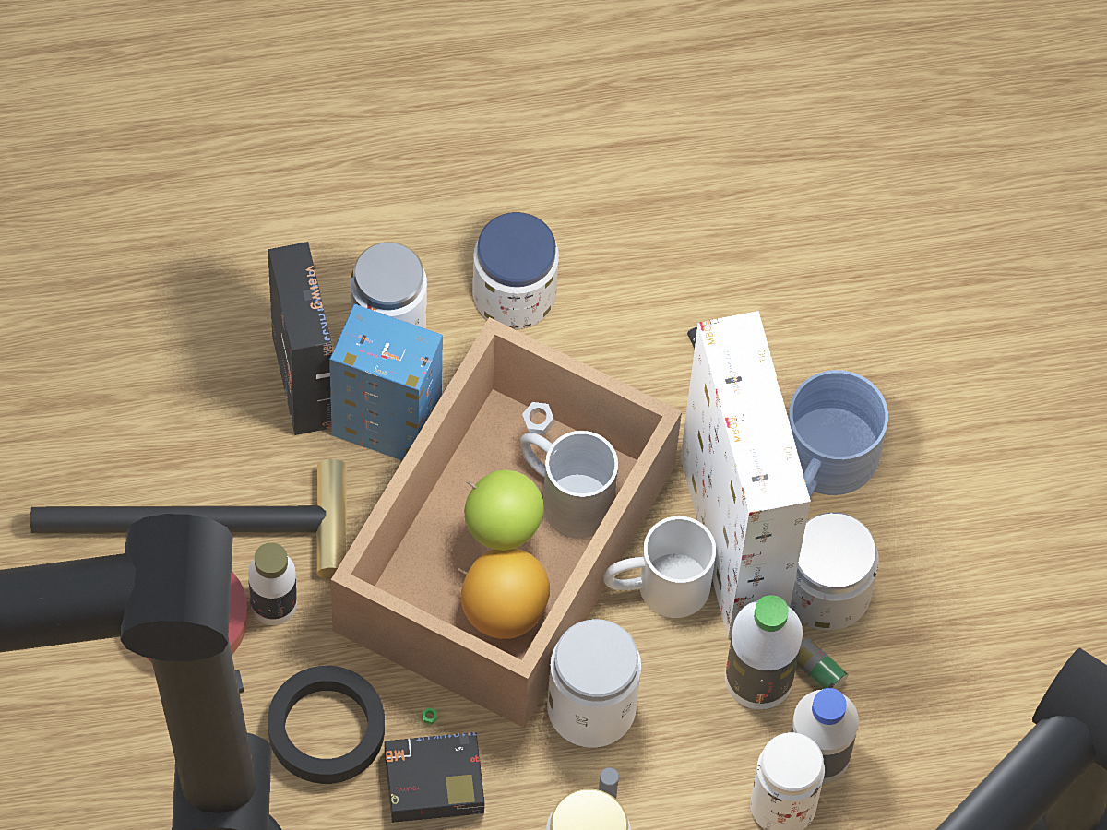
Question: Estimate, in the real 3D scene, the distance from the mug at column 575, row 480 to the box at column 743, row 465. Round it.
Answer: 0.3 m

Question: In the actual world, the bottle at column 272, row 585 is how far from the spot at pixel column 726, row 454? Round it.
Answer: Somewhere around 0.4 m.

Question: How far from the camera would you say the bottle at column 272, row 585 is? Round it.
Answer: 4.2 m from the camera.

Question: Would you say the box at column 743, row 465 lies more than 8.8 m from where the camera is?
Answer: No

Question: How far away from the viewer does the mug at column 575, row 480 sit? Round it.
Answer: Its depth is about 4.3 m.

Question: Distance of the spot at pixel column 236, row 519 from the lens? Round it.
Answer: Its depth is about 4.3 m.

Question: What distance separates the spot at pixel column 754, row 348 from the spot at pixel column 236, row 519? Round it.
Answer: Close to 0.5 m.

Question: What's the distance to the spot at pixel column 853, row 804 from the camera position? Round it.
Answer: That's 4.2 m.

